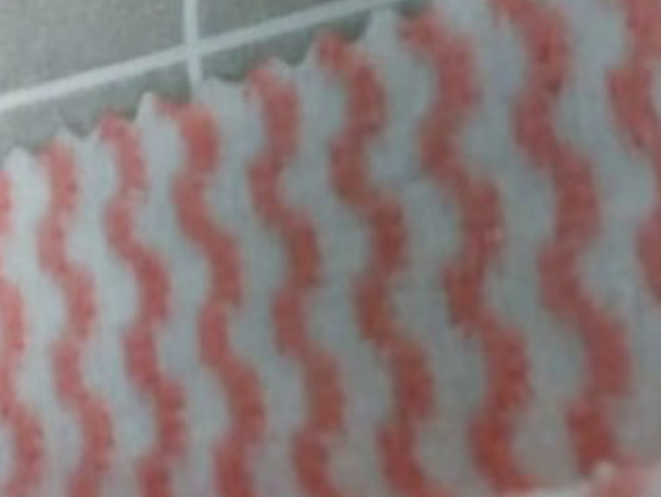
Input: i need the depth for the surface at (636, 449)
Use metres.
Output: Around 0.172 metres
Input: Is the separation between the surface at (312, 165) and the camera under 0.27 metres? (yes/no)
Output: Yes
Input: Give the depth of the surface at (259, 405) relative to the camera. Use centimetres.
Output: Around 19.8 centimetres
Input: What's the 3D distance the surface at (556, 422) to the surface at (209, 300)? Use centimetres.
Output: Around 6.0 centimetres
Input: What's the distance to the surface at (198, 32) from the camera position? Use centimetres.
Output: Around 21.8 centimetres
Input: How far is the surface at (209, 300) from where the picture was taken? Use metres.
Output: Around 0.206 metres
